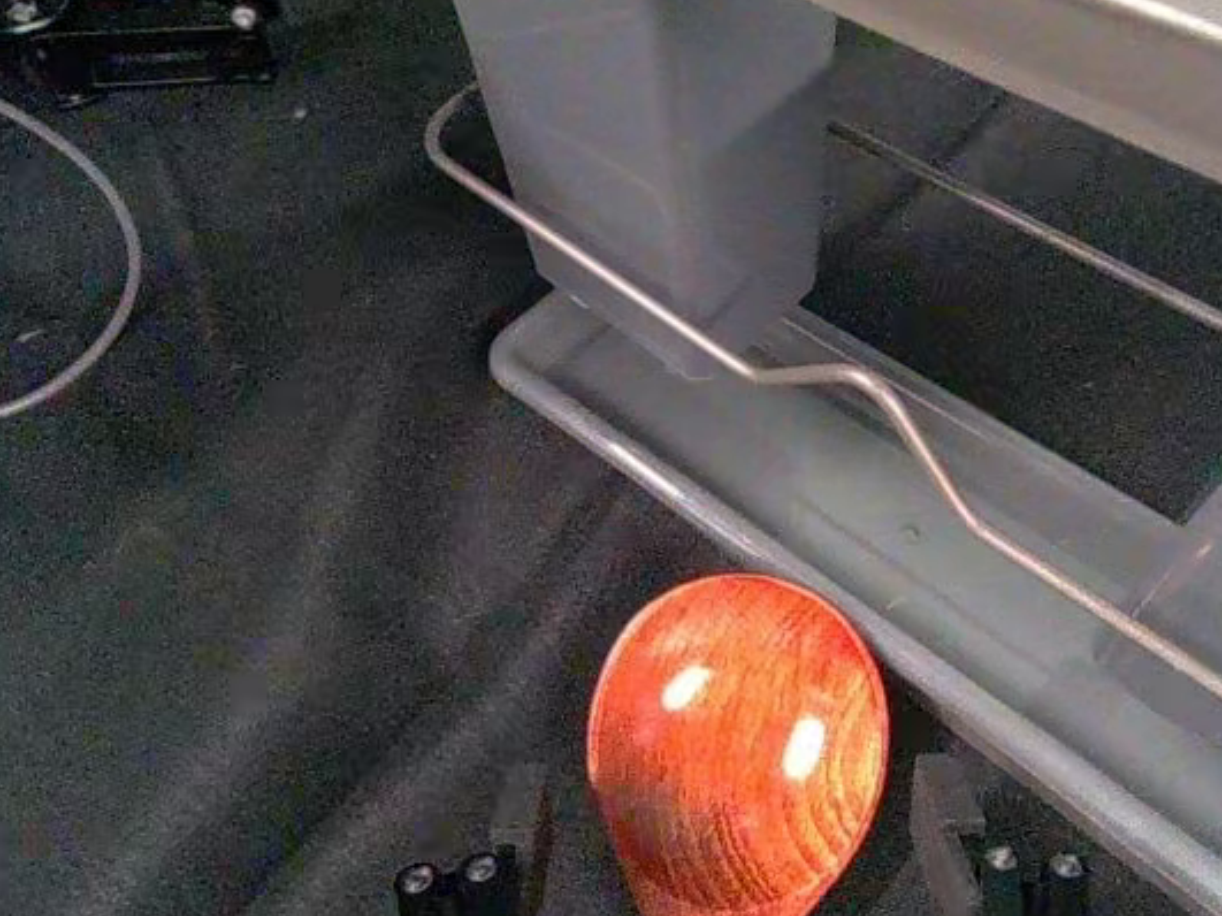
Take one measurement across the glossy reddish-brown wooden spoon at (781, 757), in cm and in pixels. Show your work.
Physical span ~ 5.9 cm
Edge pixels: (606, 819), (886, 721)
Apparent span = sqrt((886 - 606)**2 + (819 - 721)**2) = 297 px
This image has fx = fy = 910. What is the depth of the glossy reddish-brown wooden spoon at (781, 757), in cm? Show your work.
Depth = focal length * physical span / apparent span = 910 * 5.9 / 297 = 18.1 cm
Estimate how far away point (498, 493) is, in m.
0.237
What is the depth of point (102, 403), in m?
0.261
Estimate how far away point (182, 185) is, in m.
0.306
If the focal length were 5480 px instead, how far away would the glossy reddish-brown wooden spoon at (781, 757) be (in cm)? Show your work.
Depth = focal length * physical span / apparent span = 5480 * 5.9 / 297 = 108.9 cm
